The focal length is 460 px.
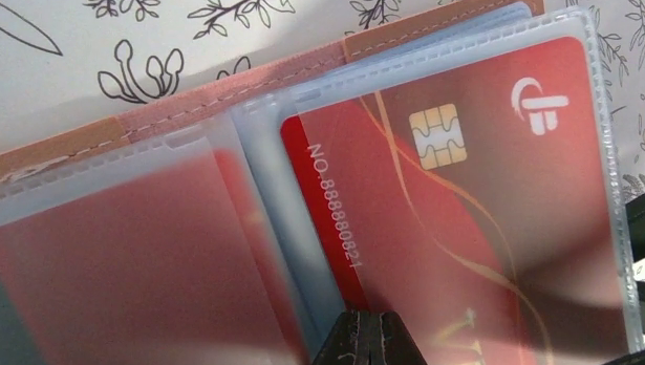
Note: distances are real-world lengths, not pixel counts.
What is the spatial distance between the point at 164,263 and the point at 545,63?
0.231ft

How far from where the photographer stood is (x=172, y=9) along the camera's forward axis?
0.263 feet

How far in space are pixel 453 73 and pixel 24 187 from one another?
68mm

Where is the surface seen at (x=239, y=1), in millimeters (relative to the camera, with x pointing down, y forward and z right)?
(-33, 85, -15)

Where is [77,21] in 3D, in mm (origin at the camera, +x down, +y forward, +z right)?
(-26, 75, -39)

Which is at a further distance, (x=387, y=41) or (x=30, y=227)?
(x=387, y=41)

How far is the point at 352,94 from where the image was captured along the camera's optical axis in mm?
80

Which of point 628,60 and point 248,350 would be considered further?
point 628,60

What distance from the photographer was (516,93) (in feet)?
0.247

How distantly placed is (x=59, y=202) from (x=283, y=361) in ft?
0.148

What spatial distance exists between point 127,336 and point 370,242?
0.143 ft

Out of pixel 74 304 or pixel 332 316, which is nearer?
pixel 74 304

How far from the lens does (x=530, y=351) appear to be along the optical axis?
9.2 centimetres

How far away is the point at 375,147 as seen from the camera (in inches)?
3.23

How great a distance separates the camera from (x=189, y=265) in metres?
0.075

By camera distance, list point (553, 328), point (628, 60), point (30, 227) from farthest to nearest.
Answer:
point (628, 60), point (553, 328), point (30, 227)

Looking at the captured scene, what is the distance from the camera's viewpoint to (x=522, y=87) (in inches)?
2.94

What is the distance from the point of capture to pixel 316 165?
8.3cm

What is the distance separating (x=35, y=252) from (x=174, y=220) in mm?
19

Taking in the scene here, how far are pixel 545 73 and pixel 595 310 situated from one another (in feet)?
0.159

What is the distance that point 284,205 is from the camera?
8.4 centimetres

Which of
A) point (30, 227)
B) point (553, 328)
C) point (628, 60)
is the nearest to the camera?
point (30, 227)

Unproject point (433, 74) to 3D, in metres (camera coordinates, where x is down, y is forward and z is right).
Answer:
(-0.019, 0.077, 0.019)
